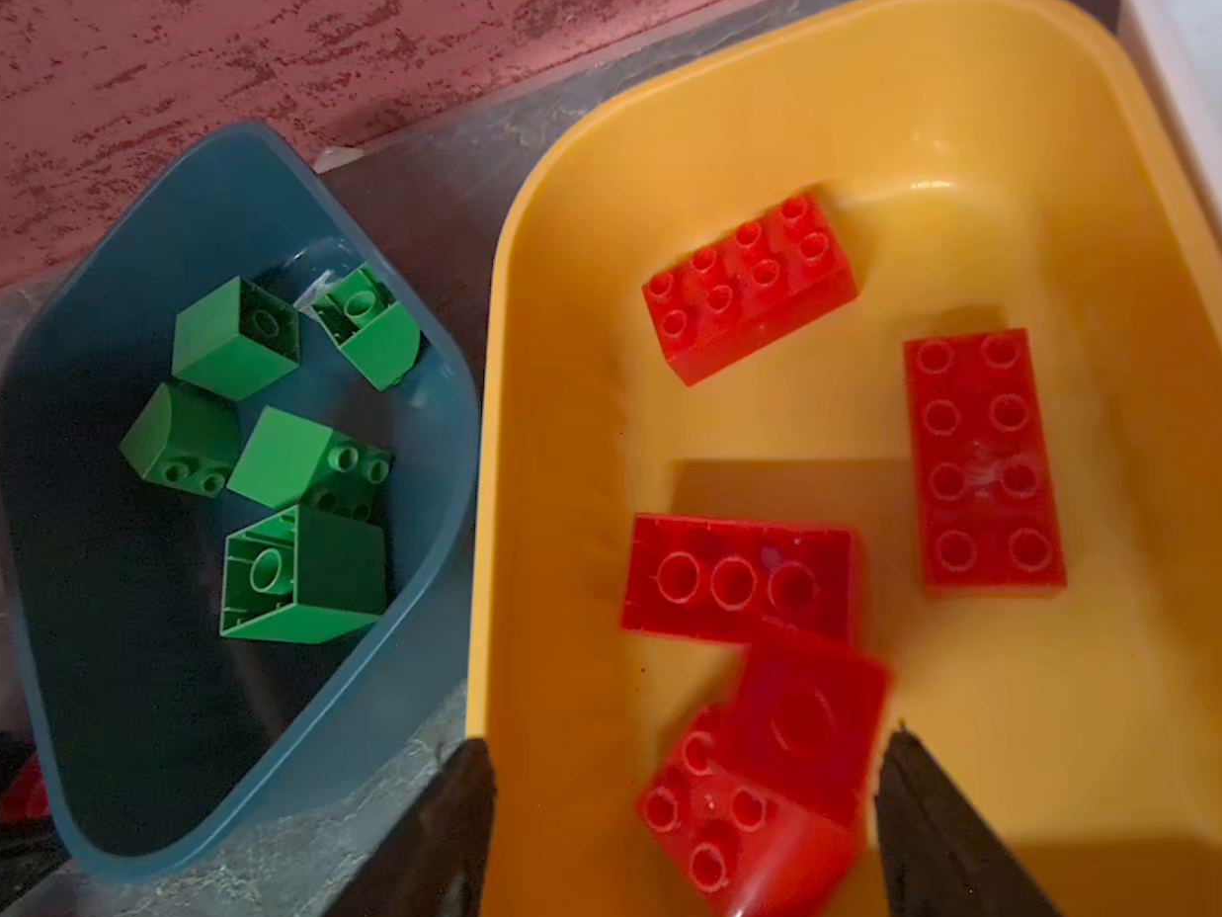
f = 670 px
Prompt: I'd like to know the distance between the green brick @ <237, 332> and the red lego @ <751, 287>.
Response: 8.8 inches

Prompt: width of the red lego @ <751, 287>?
Response: 1.4 inches

Prompt: Which has the larger depth value, the green brick @ <237, 332> or the red lego @ <751, 287>?
Response: The green brick

Prompt: Tell me how long the red lego @ <751, 287> is, end to end.
Response: 2.5 inches

